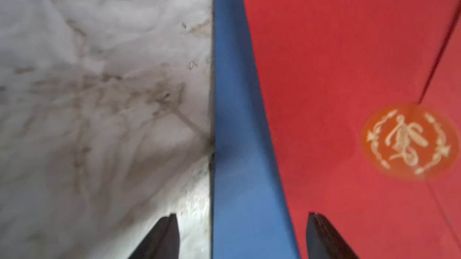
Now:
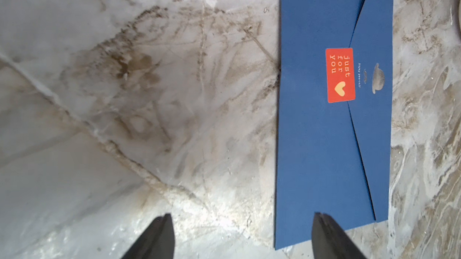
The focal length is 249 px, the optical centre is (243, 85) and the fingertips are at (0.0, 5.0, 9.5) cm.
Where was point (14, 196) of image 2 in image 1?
out of view
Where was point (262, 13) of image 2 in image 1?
[186, 71]
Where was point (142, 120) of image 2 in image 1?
out of view
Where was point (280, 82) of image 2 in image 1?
[216, 164]
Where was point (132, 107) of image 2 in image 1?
out of view
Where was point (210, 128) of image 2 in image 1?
[104, 255]
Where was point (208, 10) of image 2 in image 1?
[89, 80]
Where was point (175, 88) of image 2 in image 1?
[32, 215]
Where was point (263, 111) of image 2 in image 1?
[191, 208]
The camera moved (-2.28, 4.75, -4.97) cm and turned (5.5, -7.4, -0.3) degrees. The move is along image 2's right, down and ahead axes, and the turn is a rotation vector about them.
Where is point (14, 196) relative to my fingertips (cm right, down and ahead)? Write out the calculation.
Match in image 1: out of view, so can't triangulate
Depth by eye ~ 11.1 cm
Right of the camera ~ -10.3 cm
Down from the camera ~ 4.6 cm
From the fingertips = (right, down, depth) - fingertips = (-10.3, 4.6, 11.1) - (0.0, 5.0, 9.5) = (-10.3, -0.4, 1.6) cm
Between the fingers? no
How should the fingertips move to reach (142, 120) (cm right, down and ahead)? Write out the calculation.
Match in image 1: out of view, so can't triangulate
Depth by eye ~ 13.2 cm
Right of the camera = (x - centre x) * depth / focal length = (142 - 243) * 13.2 / 249 = -5.4 cm
Down from the camera = (y - centre y) * depth / focal length = (120 - 85) * 13.2 / 249 = 1.9 cm
From the fingertips = (right, down, depth) - fingertips = (-5.4, 1.9, 13.2) - (0.0, 5.0, 9.5) = (-5.4, -3.1, 3.7) cm
Between the fingers? no
